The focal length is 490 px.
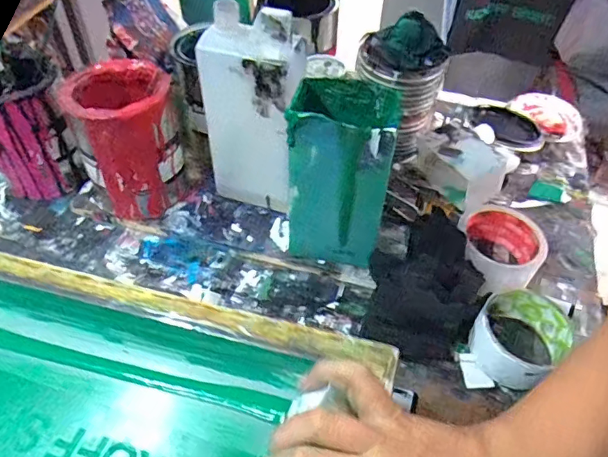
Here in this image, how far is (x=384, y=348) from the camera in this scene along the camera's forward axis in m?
0.386

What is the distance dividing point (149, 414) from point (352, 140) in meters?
0.279

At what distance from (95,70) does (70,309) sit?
9.93 inches

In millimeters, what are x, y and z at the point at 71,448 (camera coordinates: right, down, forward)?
(-184, 174, 387)

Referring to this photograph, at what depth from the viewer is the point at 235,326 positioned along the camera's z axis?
410 mm

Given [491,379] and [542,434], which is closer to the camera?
[542,434]

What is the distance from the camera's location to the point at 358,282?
20.51 inches

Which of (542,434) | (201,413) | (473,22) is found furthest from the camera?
(473,22)

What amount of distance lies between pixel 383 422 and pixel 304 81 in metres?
0.294

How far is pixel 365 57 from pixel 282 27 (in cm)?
15.0

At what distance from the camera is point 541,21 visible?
1532mm

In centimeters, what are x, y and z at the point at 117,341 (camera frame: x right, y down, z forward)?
(-17.3, 10.4, 45.1)

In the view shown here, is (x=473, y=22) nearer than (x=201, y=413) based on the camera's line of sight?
No

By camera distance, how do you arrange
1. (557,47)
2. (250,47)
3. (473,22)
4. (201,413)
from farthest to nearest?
(473,22) > (557,47) > (250,47) > (201,413)

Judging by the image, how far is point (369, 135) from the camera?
0.395m

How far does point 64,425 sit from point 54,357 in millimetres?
69

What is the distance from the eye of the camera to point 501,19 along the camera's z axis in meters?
1.637

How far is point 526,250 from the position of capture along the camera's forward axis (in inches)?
21.45

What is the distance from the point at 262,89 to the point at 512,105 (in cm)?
43.6

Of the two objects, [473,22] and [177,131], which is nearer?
[177,131]

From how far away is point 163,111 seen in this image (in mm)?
496

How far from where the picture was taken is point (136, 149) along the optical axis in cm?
50.4

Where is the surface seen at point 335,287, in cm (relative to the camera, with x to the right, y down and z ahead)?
(3.3, 6.4, 52.5)
